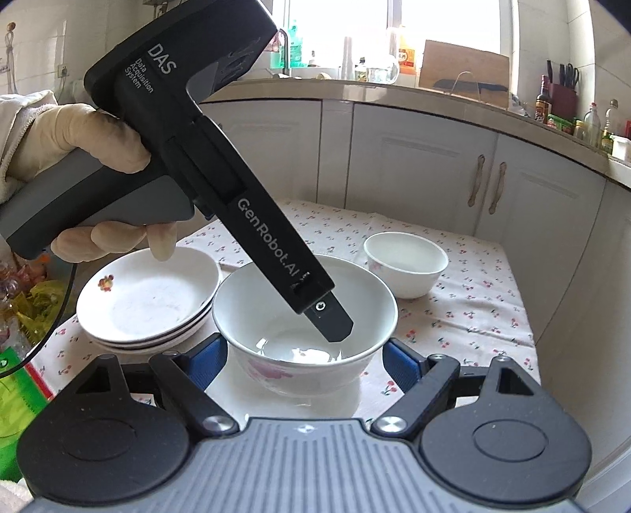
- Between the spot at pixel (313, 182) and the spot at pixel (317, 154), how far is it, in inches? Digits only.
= 3.2
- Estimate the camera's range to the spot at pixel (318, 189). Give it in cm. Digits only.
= 82.3
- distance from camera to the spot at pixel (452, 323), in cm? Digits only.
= 31.5
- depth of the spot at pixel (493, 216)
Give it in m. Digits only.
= 0.650
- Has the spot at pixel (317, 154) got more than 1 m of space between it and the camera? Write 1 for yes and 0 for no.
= 0
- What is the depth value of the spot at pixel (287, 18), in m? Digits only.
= 1.029
